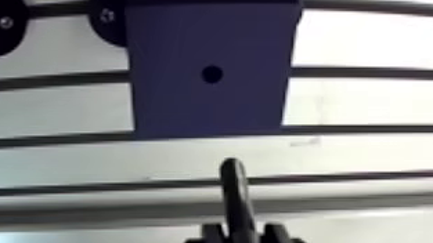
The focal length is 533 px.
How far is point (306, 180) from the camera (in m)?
0.396
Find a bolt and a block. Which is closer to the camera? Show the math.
Bolt: pixel (234, 196), depth ≈ 18.4 cm
Block: pixel (209, 57), depth ≈ 22.8 cm
Depths: 18.4 < 22.8
Closer to the camera: bolt
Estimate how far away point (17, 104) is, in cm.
33.3
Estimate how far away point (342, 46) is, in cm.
30.3
